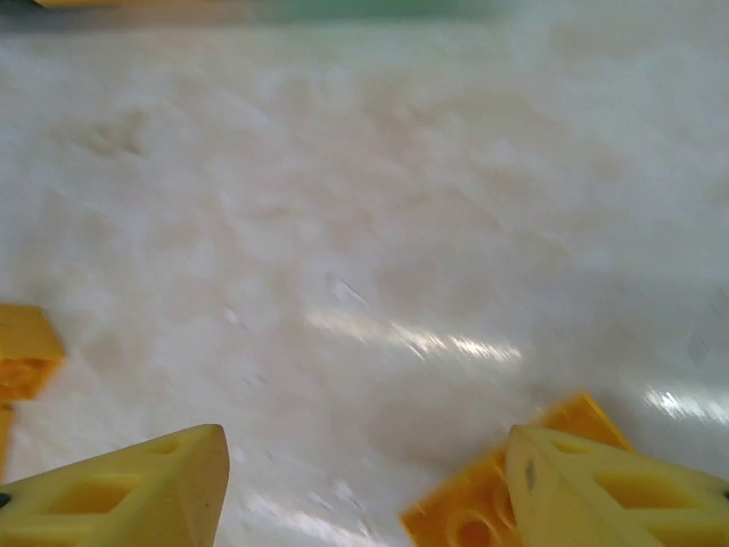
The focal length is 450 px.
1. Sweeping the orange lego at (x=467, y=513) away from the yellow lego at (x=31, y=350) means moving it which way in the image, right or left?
right
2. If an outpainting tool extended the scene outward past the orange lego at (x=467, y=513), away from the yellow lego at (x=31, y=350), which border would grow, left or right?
right
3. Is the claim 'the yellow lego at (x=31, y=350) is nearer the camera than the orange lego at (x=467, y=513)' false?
yes
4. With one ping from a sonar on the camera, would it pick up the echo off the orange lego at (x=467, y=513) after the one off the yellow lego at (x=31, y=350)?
no
